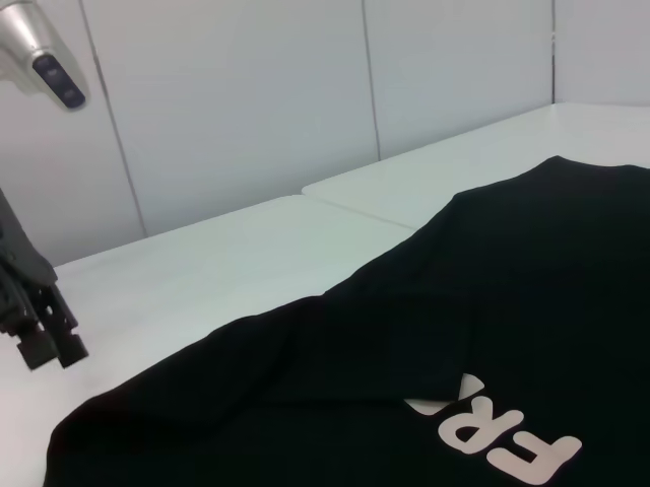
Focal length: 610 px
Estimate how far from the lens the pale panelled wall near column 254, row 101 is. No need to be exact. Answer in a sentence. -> The pale panelled wall near column 254, row 101 is at a depth of 0.89 metres.
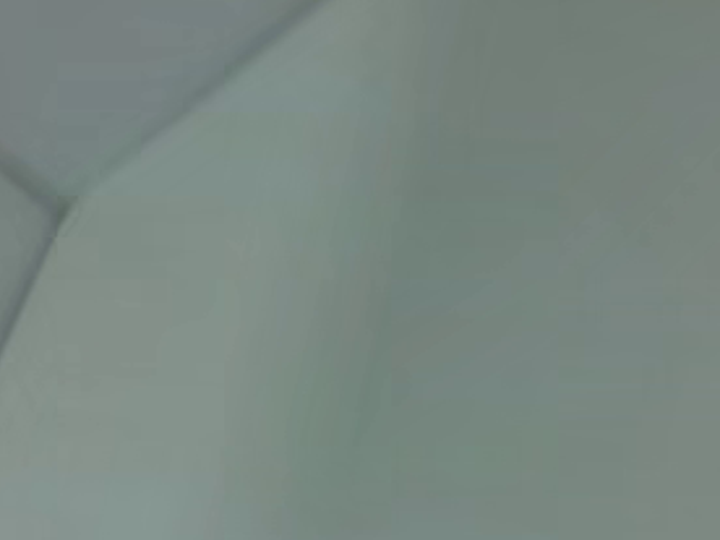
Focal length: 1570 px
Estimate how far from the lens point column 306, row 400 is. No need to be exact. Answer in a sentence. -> Point column 306, row 400 is at a depth of 0.70 metres.
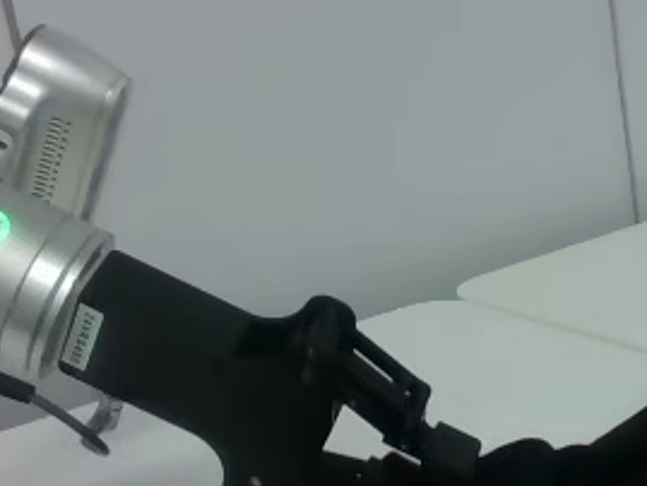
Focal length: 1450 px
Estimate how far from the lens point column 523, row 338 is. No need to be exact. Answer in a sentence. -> Point column 523, row 338 is at a depth of 0.80 metres.
